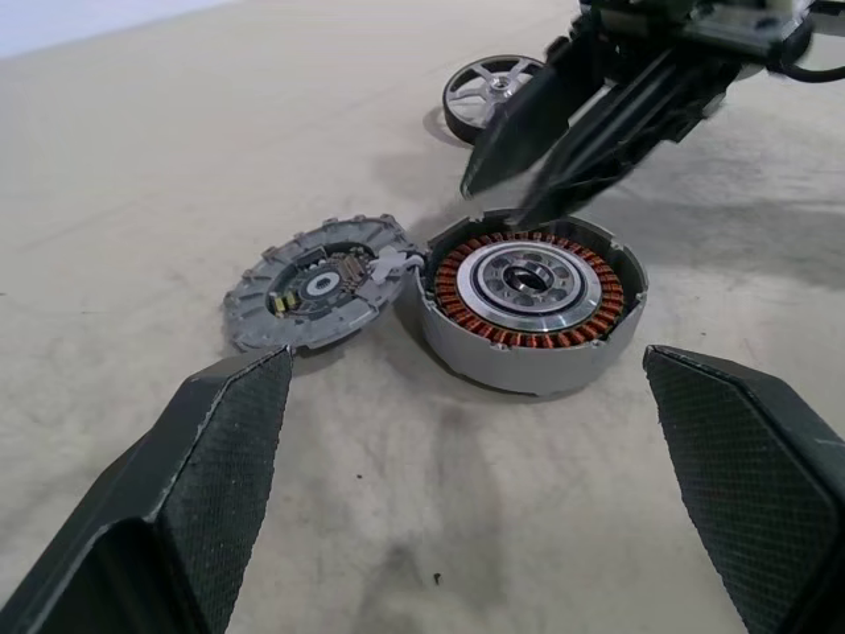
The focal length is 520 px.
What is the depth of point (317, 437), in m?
0.19
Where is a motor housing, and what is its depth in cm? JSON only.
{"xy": [535, 300], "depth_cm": 19.8}
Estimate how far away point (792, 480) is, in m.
0.06
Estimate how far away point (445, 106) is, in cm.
33.7
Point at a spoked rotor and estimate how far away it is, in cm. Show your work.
Pixel: (487, 95)
Endpoints: (448, 125), (510, 56)
Apparent size = √((510 - 448)² + (125 - 56)²) = 93 px
True size ≈ 6.0 cm
Distance from the camera = focal length × true size / apparent size = 520 × 6.0 / 93 = 33.5 cm
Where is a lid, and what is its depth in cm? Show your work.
Pixel: (317, 281)
Endpoints: (227, 332), (409, 241)
Apparent size = √((409 - 227)² + (332 - 241)²) = 203 px
True size ≈ 8.7 cm
Distance from the camera = focal length × true size / apparent size = 520 × 8.7 / 203 = 22.3 cm
